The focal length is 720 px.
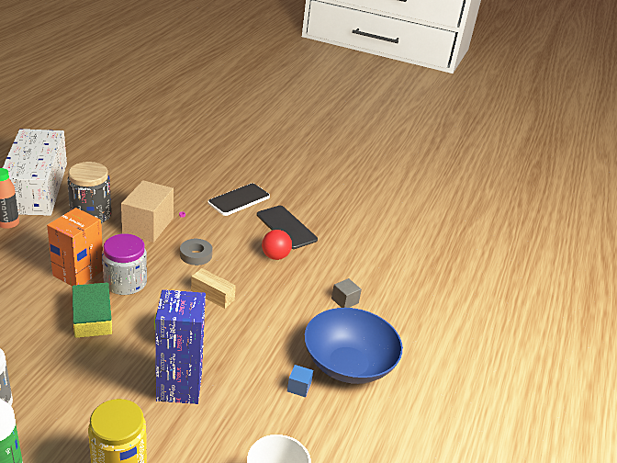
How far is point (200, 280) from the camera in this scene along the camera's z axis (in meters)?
1.376

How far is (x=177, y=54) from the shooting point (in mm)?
2357

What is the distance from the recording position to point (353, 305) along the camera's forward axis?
1.425 meters

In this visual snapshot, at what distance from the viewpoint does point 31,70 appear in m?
2.139

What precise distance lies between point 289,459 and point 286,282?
18.35 inches

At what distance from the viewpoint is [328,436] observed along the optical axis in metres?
1.158

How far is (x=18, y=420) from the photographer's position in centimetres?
110.7

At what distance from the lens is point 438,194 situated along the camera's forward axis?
1.816 meters

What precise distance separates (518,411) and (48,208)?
1.035 m

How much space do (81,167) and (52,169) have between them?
0.292 ft

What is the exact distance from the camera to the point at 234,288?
1379 millimetres

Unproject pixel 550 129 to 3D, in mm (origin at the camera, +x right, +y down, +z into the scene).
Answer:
(727, -308, 2202)

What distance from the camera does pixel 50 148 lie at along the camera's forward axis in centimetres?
160.6

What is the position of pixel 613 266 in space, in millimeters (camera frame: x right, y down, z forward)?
(682, 79, 1645)

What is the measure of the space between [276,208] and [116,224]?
1.201 feet

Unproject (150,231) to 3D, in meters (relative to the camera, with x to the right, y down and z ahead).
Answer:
(-0.335, 0.001, 1.503)
